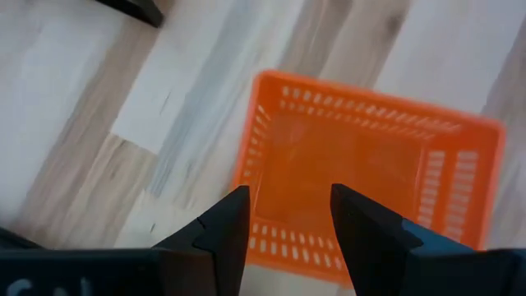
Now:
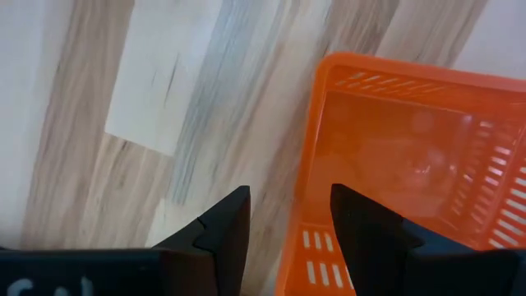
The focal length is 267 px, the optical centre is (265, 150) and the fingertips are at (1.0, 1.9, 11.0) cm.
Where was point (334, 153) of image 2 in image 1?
[279, 160]
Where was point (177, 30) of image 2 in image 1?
[176, 69]
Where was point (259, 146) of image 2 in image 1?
[224, 153]
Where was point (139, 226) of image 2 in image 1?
[119, 212]
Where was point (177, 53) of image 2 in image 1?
[172, 85]
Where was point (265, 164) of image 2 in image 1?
[227, 167]
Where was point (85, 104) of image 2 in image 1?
[101, 109]
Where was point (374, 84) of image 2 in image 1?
[306, 102]
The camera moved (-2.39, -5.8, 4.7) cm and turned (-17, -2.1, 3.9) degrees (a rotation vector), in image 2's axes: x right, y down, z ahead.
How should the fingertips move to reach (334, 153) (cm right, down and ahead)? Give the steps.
In image 1: (279, 160)
Lens distortion: small
With the camera's turn undone = (279, 160) rotated by (17, 2.1, -3.9) degrees = (287, 78)
Disparity in y = 78 - 153 = -75 px
Pixels from centre = 78 - 150 = -72 px
Depth = (focal length * move down - pixels from centre * move ahead) / disparity = (267 * (-5.8) - (-72) * 4.7) / (-75) = (-1548.6 - (-338.4)) / (-75) = -1210.2 / (-75) = 16.1 cm
Right of the camera = (x - centre x) * depth / focal length = (334 - 265) * 16.1 / 267 = 4.2 cm
Down from the camera = (y - centre y) * depth / focal length = (153 - 150) * 16.1 / 267 = 0.2 cm
From the fingertips = (right, down, depth) - fingertips = (4.2, 0.2, 16.1) - (1.0, 1.9, 11.0) = (3.2, -1.7, 5.1) cm
Would closing now pinch that exact spot? no
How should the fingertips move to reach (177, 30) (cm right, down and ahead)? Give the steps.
In image 1: (176, 69)
Lens distortion: small
With the camera's turn undone = (176, 69) rotated by (17, 2.1, -3.9) degrees = (166, -20)
Disparity in y = -20 - 30 = -50 px
Pixels from centre = -20 - 150 = -170 px
Depth = (focal length * move down - pixels from centre * move ahead) / disparity = (267 * (-5.8) - (-170) * 4.7) / (-50) = (-1548.6 - (-799)) / (-50) = -749.6 / (-50) = 15.0 cm
Right of the camera = (x - centre x) * depth / focal length = (177 - 265) * 15.0 / 267 = -4.9 cm
Down from the camera = (y - centre y) * depth / focal length = (30 - 150) * 15.0 / 267 = -6.7 cm
From the fingertips = (right, down, depth) - fingertips = (-4.9, -6.7, 15.0) - (1.0, 1.9, 11.0) = (-5.9, -8.6, 4.0) cm
Would closing now pinch that exact spot? no
